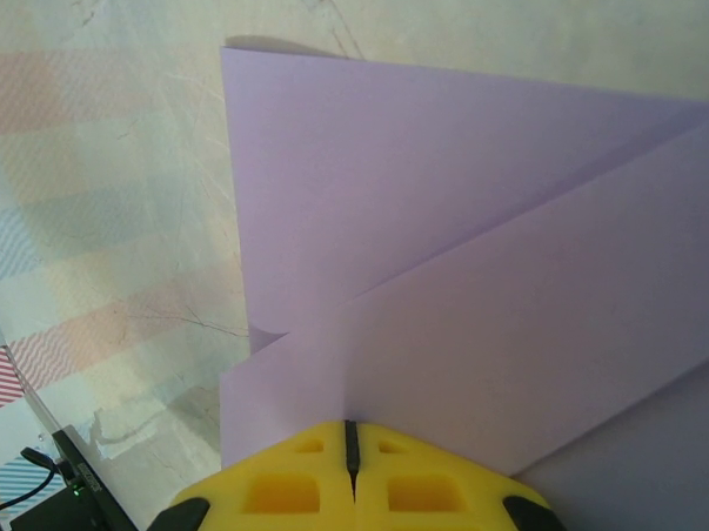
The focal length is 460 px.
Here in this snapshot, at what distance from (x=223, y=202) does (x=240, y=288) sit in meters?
0.020

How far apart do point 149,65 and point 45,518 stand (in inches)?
17.65

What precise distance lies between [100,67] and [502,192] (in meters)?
0.109

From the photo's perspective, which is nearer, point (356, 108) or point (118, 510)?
point (356, 108)

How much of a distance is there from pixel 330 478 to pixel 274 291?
0.040 m

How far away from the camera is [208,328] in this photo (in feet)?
0.410

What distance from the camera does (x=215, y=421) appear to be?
147mm

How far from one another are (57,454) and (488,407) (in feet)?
1.890

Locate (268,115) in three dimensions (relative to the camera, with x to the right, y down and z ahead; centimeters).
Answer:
(-1.4, -2.5, 7.7)

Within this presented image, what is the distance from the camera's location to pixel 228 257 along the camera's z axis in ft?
0.340

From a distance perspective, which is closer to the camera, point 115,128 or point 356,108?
point 356,108

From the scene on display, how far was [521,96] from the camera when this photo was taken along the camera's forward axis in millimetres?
49

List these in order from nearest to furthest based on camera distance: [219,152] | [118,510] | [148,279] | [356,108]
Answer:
[356,108] < [219,152] < [148,279] < [118,510]

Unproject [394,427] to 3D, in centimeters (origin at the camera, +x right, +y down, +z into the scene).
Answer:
(0.7, 3.0, 8.4)

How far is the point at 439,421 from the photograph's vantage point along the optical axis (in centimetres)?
7.5

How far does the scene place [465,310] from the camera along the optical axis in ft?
0.210

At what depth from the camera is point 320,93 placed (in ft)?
0.222

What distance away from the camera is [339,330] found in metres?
0.085

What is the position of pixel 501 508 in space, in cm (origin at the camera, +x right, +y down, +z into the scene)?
(1.9, 3.2, 6.0)

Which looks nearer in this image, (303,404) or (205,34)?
(205,34)

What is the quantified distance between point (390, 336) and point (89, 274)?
0.529 ft

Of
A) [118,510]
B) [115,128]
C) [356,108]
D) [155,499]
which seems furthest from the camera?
[118,510]

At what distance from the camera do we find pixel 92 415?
0.311 m
